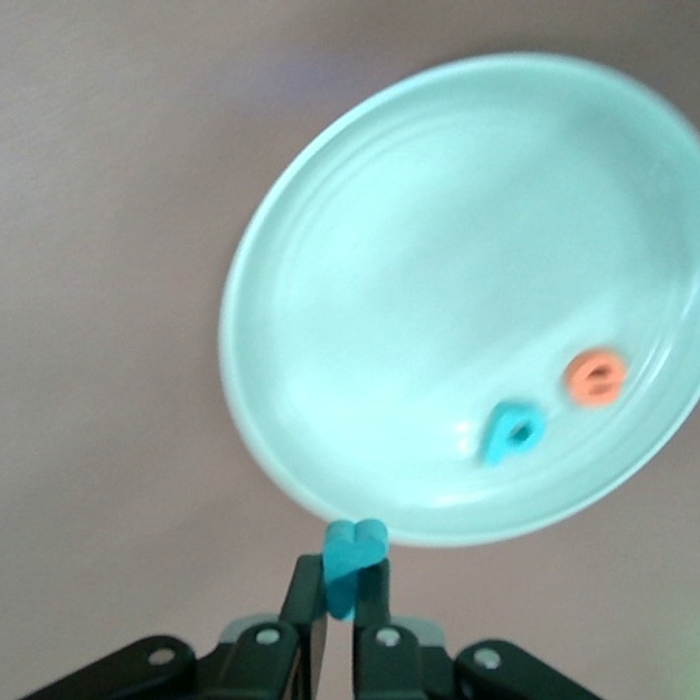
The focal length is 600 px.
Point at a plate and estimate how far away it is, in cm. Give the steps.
Location: (514, 213)
Endpoints: (288, 492), (672, 108)
Size in the image = sqrt((672 - 288)^2 + (492 - 108)^2) = 543 px
Real size ≈ 19.7 cm
Distance = focal length * real size / size in the image = 600 * 19.7 / 543 = 21.8 cm
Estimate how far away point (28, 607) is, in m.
0.298
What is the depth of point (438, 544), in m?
0.274
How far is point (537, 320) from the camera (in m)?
0.252
